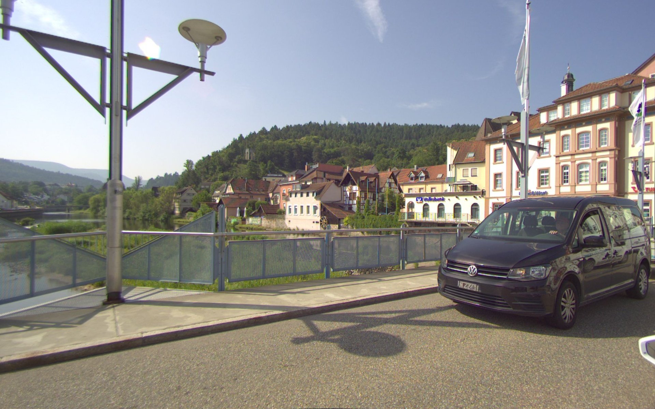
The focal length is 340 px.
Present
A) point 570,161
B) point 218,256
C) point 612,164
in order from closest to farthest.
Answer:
point 218,256, point 612,164, point 570,161

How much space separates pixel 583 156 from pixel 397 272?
68.9ft

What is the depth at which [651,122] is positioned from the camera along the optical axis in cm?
2873

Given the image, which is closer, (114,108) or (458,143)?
(114,108)

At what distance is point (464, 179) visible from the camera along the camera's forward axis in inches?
2170

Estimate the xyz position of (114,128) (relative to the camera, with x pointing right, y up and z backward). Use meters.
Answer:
(-3.30, 1.16, -5.13)

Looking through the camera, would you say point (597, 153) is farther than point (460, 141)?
No

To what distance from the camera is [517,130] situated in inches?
472

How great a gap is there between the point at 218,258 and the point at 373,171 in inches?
2815

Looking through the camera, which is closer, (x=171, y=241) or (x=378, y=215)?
(x=171, y=241)

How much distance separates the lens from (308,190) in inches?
2791

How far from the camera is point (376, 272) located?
32336 mm

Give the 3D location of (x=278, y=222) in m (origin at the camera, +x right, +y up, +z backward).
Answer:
(-12.18, -3.51, -79.32)

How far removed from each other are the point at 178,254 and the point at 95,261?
4.92ft

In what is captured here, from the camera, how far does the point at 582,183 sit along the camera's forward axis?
32.3 meters

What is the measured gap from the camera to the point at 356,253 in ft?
25.3

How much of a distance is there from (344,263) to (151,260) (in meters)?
3.84

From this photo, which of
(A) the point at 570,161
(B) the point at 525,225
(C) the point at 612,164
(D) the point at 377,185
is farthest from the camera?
(D) the point at 377,185

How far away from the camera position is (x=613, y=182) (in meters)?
30.9

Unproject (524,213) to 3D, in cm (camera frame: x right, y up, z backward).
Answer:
(394, -13, -682)

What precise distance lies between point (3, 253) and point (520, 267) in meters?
7.17

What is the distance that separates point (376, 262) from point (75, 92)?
6.44 m

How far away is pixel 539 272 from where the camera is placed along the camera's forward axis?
15.3 feet
